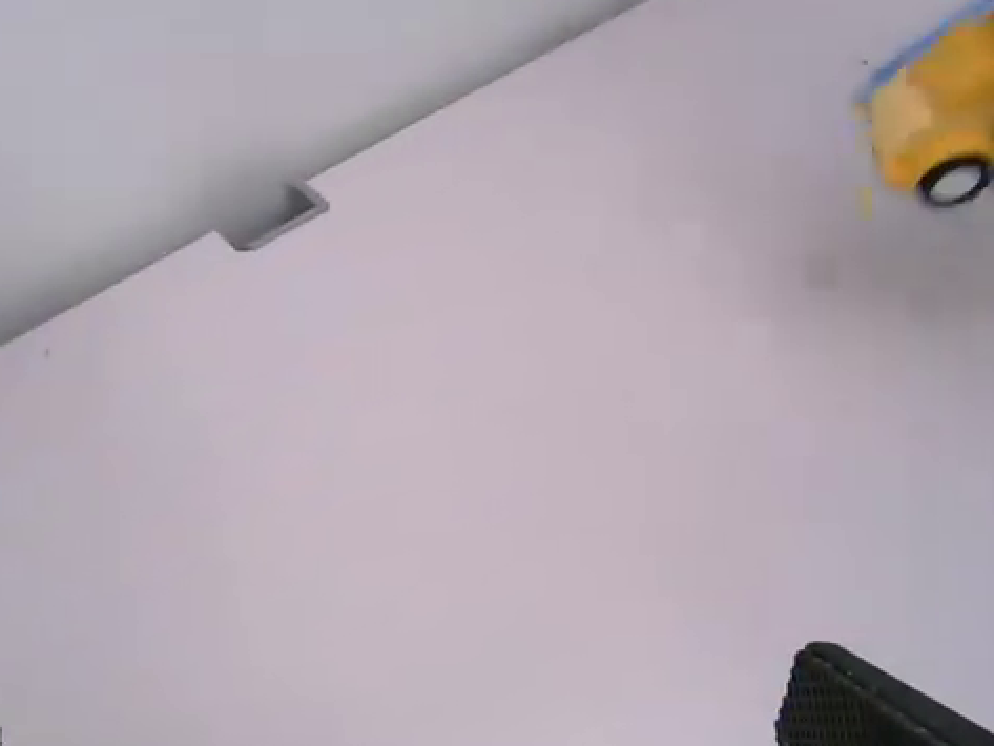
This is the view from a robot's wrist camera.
Operator: Please report the distance between the fingertips and the taxi @ (955,112).
A) 22 centimetres B) 58 centimetres C) 36 centimetres
Robot: C
